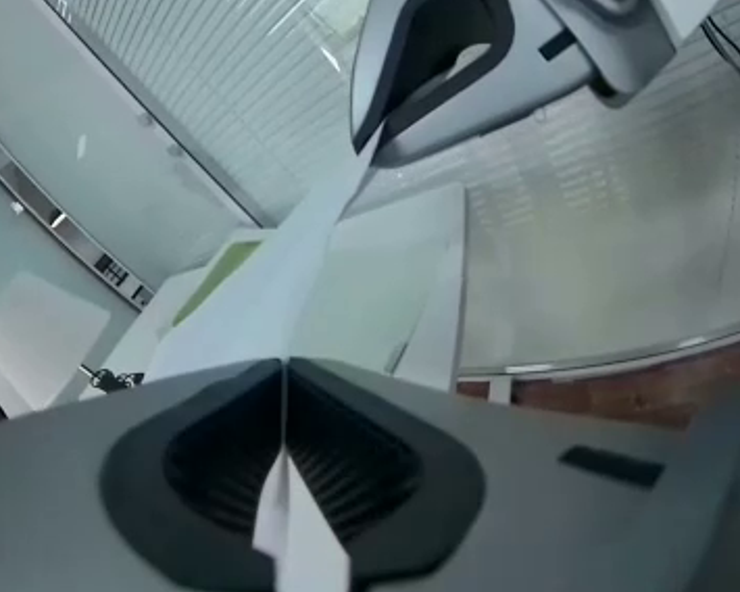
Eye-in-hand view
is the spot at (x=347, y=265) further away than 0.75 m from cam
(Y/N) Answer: N
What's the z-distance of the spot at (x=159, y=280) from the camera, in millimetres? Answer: ~1233 mm
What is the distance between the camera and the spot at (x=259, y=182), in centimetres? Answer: ~61.7 cm
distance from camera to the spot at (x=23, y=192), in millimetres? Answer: ~1286 mm
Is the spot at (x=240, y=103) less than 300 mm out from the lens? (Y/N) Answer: N
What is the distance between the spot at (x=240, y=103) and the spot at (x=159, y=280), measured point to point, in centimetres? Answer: ~111.0 cm
